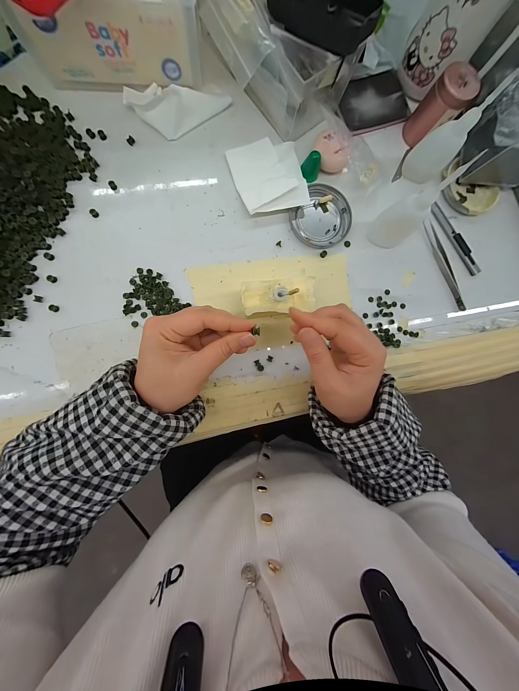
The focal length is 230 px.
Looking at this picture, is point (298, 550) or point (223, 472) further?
point (223, 472)

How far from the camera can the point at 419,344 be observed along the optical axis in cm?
30.5

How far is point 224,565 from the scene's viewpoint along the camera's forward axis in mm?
176

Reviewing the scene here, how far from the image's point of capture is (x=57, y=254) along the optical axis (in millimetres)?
261

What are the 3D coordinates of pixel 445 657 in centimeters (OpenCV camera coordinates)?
(10.6, 17.8, 13.2)

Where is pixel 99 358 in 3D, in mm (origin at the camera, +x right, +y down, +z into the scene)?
(-182, 15, 263)

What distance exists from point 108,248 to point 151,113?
0.162m

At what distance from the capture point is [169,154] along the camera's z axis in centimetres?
27.9

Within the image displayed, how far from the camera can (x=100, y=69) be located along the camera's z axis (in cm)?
25.4

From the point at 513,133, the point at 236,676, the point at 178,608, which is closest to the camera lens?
the point at 236,676

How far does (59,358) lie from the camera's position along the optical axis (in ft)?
0.848

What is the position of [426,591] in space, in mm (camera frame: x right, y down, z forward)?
(115, 169, 158)

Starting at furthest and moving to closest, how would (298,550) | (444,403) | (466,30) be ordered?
(444,403), (466,30), (298,550)

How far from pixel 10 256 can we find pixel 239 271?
245mm

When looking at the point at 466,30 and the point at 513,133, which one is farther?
the point at 513,133

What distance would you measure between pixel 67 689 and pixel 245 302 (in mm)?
285

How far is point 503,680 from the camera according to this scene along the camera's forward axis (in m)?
0.126

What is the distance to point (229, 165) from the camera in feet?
0.930

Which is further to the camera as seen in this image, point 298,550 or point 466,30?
point 466,30

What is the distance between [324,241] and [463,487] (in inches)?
59.60

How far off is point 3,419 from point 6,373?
49mm

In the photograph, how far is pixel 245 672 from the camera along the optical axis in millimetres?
128

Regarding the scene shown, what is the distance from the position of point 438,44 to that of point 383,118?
0.237ft
